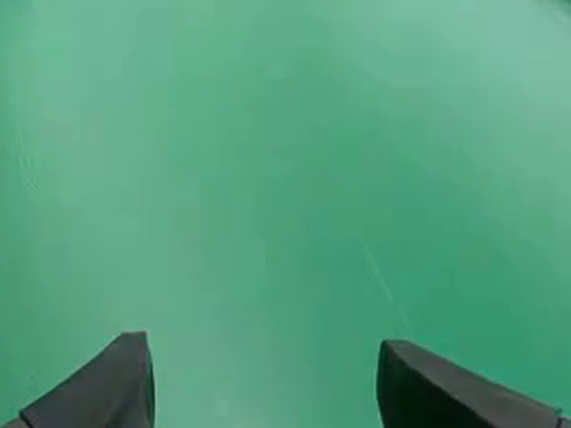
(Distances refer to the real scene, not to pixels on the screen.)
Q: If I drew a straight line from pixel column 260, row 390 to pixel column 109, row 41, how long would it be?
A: Approximately 0.182 m
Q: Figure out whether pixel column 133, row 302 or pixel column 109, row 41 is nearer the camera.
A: Pixel column 133, row 302
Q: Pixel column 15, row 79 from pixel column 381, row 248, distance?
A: Approximately 0.161 m
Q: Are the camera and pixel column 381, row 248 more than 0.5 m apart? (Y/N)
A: N
